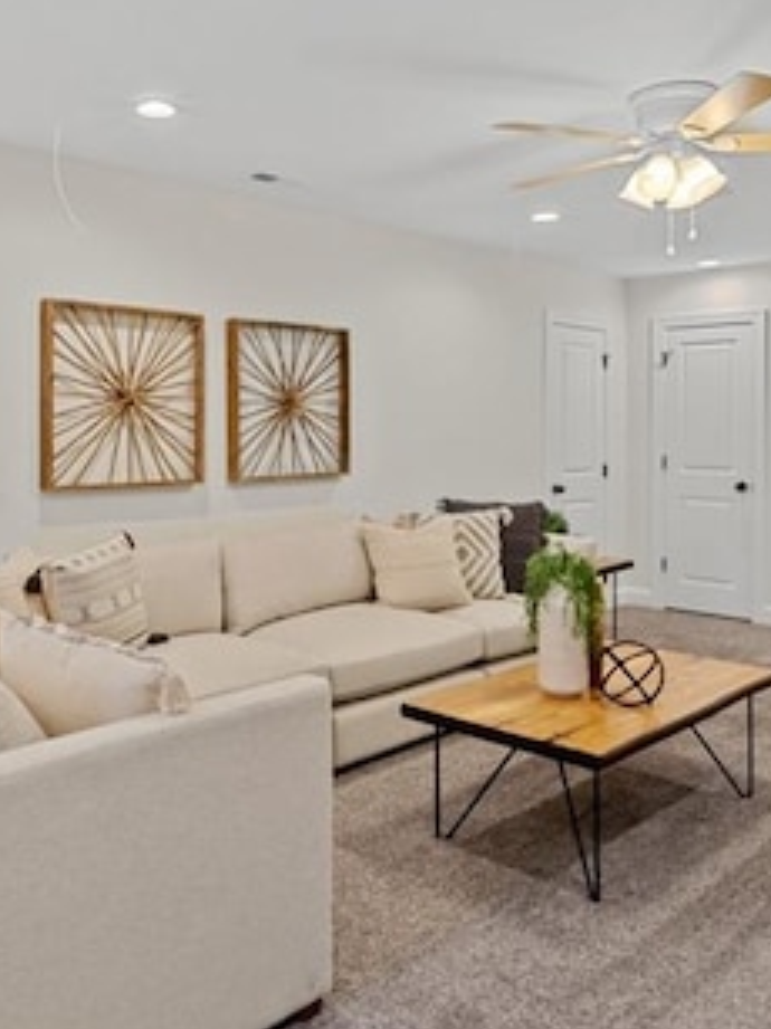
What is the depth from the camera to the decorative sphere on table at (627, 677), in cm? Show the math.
Edges: (596, 674), (667, 675)
Physical size across the view ≈ 24.8 cm
Size in pixels = √((667 - 596)² + (675 - 674)²) = 71 px
Focal length ≈ 950 px
Depth = focal length × physical size / size in pixels = 950 × 24.8 / 71 = 331.8 cm
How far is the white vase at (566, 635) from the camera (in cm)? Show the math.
Edges: (563, 587), (562, 697)
Physical size across the view ≈ 36.3 cm
Size in pixels = √((563 - 562)² + (697 - 587)²) = 110 px
Depth = focal length × physical size / size in pixels = 950 × 36.3 / 110 = 313.5 cm
